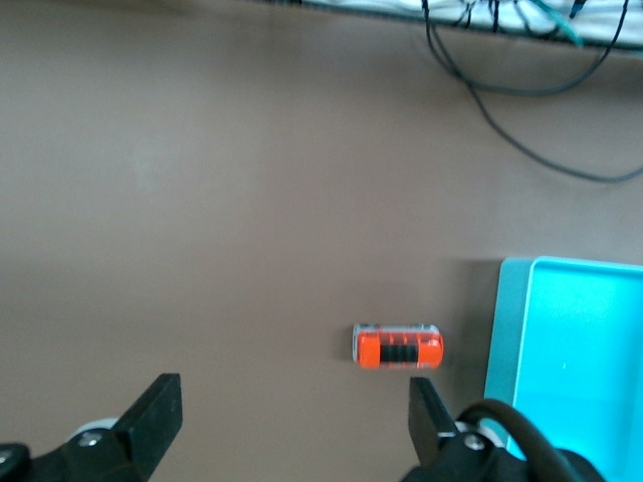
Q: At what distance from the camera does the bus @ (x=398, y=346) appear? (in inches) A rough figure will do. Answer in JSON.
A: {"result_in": 20}
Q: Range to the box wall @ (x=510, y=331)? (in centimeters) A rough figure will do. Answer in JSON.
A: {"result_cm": 50}
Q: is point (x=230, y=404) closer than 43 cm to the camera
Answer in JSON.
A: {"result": false}
